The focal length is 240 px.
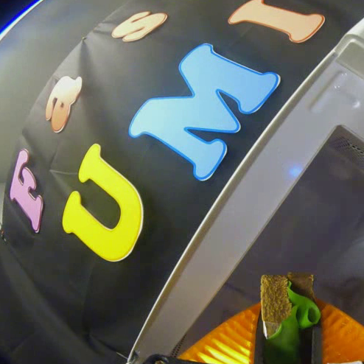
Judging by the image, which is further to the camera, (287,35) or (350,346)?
(287,35)

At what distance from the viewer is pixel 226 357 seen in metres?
0.07

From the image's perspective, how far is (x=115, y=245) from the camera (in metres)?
0.65

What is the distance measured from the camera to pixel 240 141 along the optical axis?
53.3 cm

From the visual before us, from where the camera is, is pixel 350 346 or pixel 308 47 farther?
pixel 308 47

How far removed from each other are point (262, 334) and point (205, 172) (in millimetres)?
489

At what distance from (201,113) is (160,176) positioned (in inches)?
7.81

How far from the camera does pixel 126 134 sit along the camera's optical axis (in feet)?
2.10

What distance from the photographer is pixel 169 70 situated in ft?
1.99

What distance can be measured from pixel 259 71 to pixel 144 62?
34.9 cm

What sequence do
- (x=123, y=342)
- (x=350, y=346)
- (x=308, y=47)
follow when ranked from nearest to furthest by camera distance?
(x=350, y=346) → (x=308, y=47) → (x=123, y=342)

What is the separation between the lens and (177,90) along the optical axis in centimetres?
59.2

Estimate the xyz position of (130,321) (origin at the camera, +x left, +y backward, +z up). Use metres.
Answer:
(0.213, -0.631, -0.464)

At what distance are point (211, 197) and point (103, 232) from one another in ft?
1.14

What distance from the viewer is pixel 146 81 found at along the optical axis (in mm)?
632

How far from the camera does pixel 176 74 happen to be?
1.962 feet

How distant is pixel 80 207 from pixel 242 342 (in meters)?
0.71

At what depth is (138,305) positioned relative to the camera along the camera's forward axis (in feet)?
2.04

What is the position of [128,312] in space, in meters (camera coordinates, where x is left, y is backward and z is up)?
(0.209, -0.632, -0.426)

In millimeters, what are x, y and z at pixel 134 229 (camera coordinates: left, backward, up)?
(132, -625, -134)

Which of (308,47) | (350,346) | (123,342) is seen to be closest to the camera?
(350,346)

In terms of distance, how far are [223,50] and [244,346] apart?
0.68 meters
